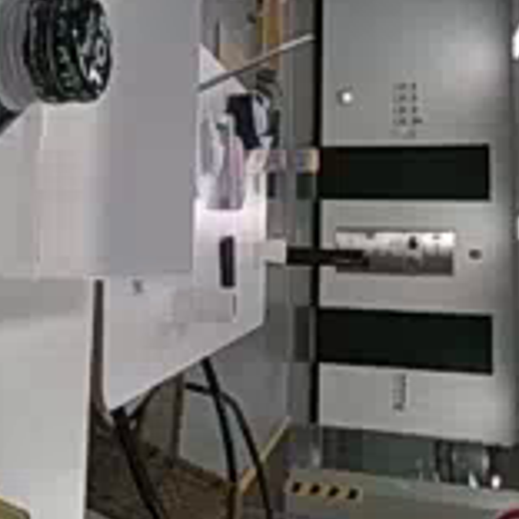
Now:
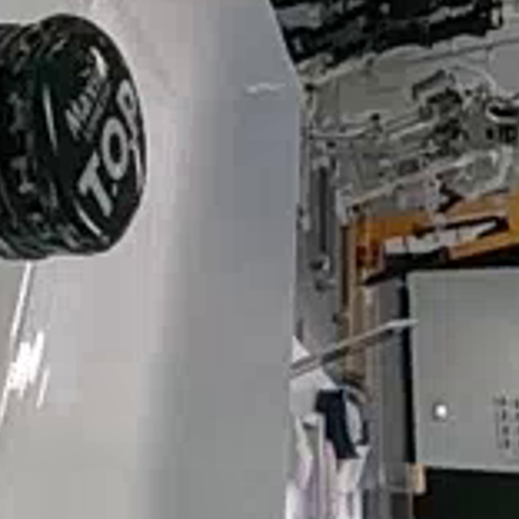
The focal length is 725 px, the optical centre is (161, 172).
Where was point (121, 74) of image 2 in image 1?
[99, 13]
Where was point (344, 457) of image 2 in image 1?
[251, 147]
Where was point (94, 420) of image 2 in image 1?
[62, 147]
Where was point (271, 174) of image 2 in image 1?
out of view
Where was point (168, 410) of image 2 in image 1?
[110, 134]
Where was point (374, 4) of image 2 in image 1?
out of view
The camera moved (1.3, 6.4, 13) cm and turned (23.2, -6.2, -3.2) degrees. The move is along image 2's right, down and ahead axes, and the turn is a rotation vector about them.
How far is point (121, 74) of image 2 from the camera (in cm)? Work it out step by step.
Same point in image 1: (99, 13)
Lens distortion: small
Corrected for the turn = (99, 13) rotated by (-23.2, 6.2, 3.2) degrees = (179, 310)
Disparity in y = 310 - 74 = 236 px
Pixels from centre = 310 - 172 = 138 px
Depth = (focal length * move down - pixels from centre * move ahead) / disparity = (725 * 6.4 - 138 * 13) / 236 = (4640 - 1794) / 236 = 2846 / 236 = 12.1 cm
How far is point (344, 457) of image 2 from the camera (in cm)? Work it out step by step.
Same point in image 1: (251, 147)
Lens distortion: small
Corrected for the turn = (251, 147) rotated by (-23.2, 6.2, 3.2) degrees = (336, 465)
Disparity in x = 336 - 344 = -8 px, too small to triangulate
Depth by eye ~ 137.7 cm
